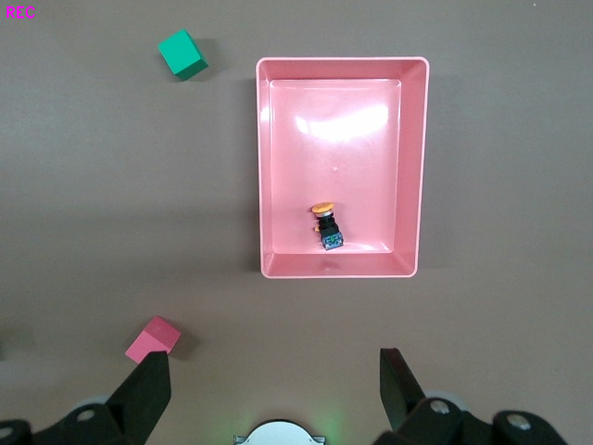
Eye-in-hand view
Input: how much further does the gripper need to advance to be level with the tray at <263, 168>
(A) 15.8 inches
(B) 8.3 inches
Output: A
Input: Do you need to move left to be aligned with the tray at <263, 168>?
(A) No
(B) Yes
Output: B
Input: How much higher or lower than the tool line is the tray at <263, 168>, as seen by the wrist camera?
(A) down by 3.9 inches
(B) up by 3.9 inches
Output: B
